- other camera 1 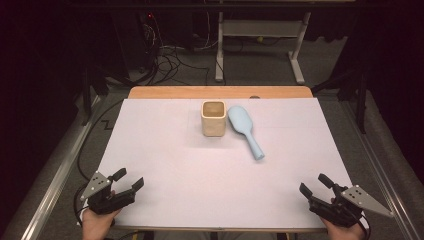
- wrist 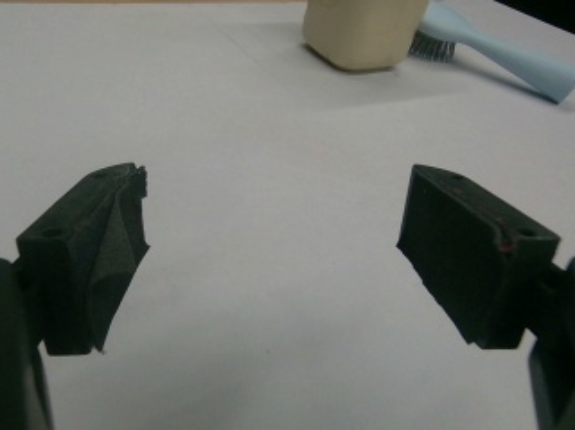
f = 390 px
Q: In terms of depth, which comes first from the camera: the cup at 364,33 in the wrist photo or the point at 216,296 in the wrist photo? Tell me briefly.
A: That would be the point at 216,296 in the wrist photo.
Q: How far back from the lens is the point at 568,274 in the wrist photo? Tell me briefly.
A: The depth is 7.5 cm.
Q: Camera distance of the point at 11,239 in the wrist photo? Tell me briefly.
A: It's roughly 14.8 cm from the lens.
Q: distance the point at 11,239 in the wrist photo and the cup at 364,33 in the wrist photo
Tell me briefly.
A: They're about 28.5 cm apart.
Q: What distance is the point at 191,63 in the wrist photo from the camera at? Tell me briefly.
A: Close to 30.2 cm.
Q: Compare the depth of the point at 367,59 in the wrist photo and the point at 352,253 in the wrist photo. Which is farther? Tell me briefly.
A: The point at 367,59 in the wrist photo is farther.
